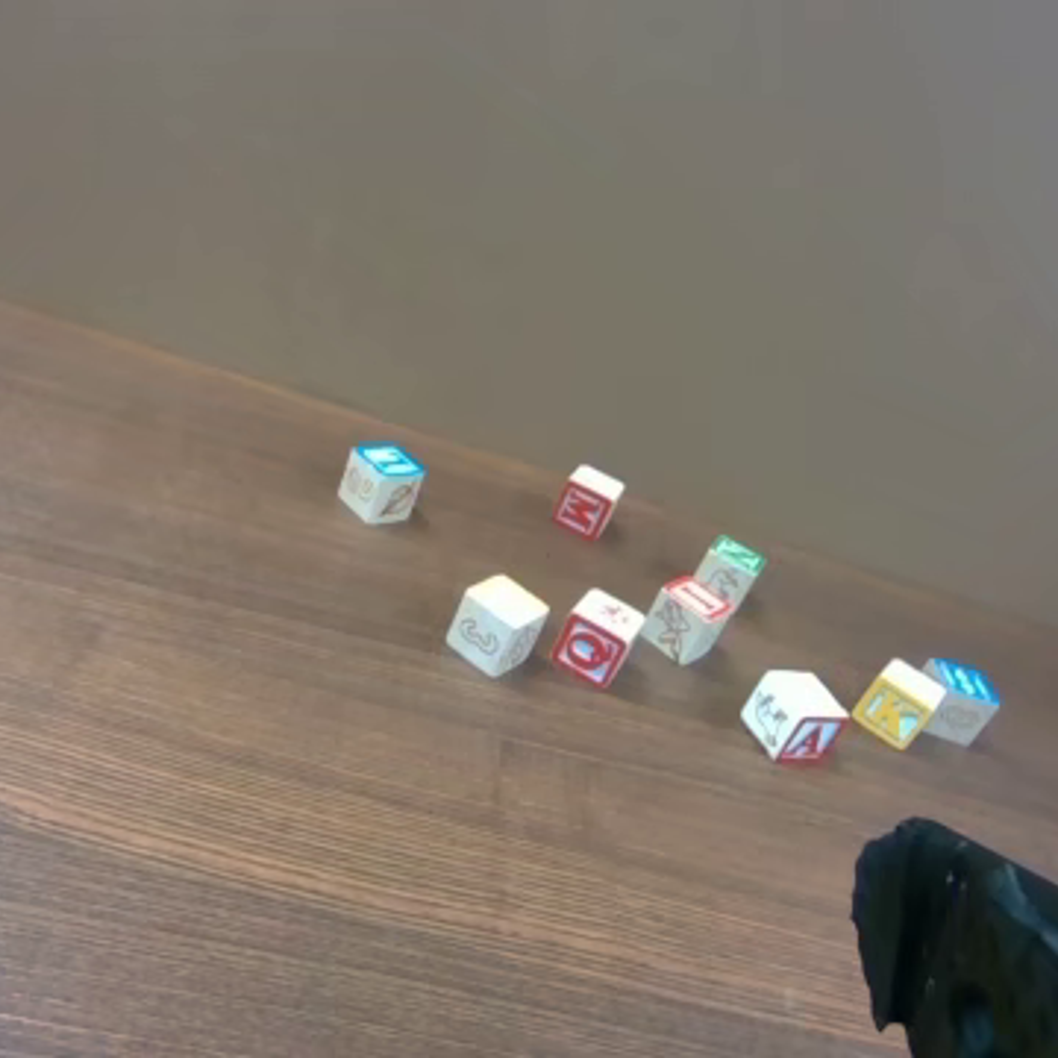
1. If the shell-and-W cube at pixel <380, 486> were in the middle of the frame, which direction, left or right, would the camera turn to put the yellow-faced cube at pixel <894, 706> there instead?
right
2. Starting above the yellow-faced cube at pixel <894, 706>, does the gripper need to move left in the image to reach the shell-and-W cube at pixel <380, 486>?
yes
